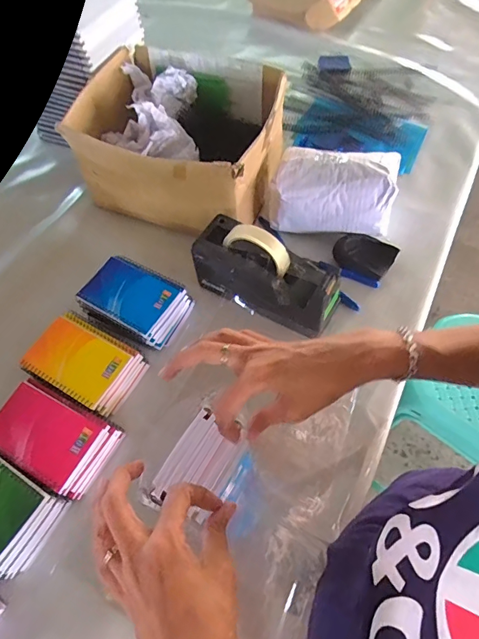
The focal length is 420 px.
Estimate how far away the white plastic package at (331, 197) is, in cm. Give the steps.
Edge pixels: (268, 188), (396, 196)
Actual size ≈ 20.1 cm
Size in the image = sqrt((396 - 268)^2 + (196 - 188)^2) = 128 px
Distance = focal length * actual size / size in the image = 420 * 20.1 / 128 = 66.0 cm
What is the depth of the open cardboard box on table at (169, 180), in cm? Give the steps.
Edge pixels: (57, 129), (282, 129)
Actual size ≈ 37.5 cm
Size in the image = 282 - 57 = 225 px
Distance = focal length * actual size / size in the image = 420 * 37.5 / 225 = 70.0 cm
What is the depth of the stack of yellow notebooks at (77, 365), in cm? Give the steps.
Edge pixels: (38, 337), (131, 392)
Actual size ≈ 14.3 cm
Size in the image = sqrt((131 - 38)^2 + (392 - 337)^2) = 108 px
Distance = focal length * actual size / size in the image = 420 * 14.3 / 108 = 55.6 cm
